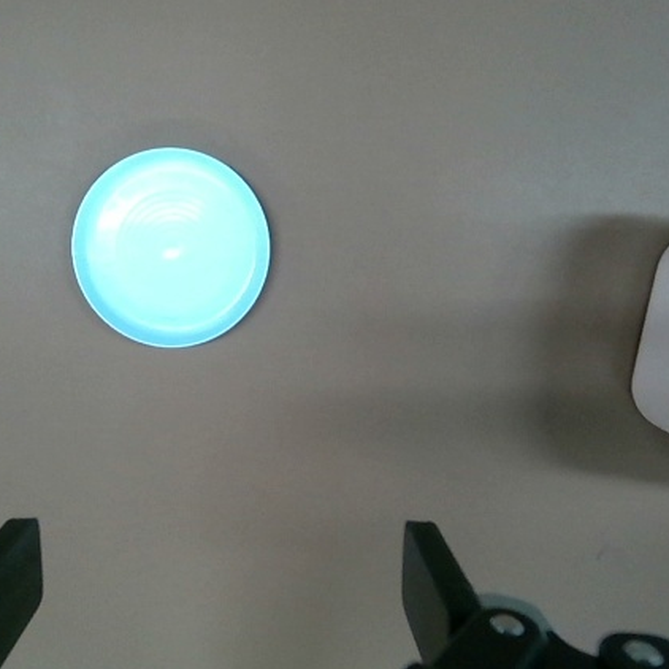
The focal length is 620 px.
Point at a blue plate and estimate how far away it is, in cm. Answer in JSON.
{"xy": [172, 248], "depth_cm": 58.5}
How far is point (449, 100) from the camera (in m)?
0.572
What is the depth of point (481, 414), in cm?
60.5
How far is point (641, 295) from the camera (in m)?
0.589
